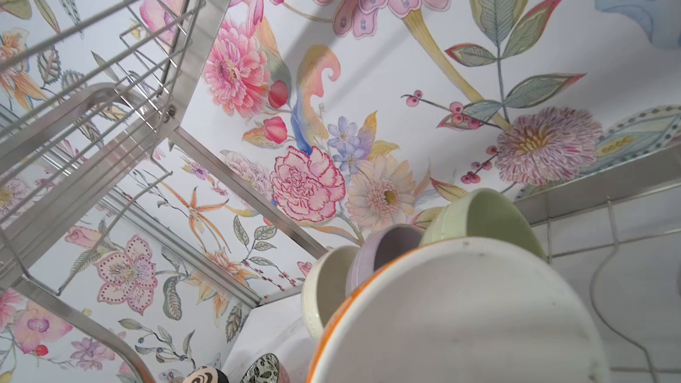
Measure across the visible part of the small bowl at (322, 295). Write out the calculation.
Actual span ≈ 8.8 cm
Opposite edges: (310, 334), (338, 247)
Span in pixels = √((338 − 310)² + (334 − 247)²) = 91 px
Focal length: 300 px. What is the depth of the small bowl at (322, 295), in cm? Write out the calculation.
Depth = focal length × actual span ÷ span in pixels = 300 × 8.8 ÷ 91 = 29.0 cm
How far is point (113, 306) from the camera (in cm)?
69.8
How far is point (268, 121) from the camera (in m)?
0.44
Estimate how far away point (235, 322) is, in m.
0.85
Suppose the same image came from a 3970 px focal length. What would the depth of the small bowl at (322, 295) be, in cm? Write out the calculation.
Depth = focal length × actual span ÷ span in pixels = 3970 × 8.8 ÷ 91 = 383.9 cm
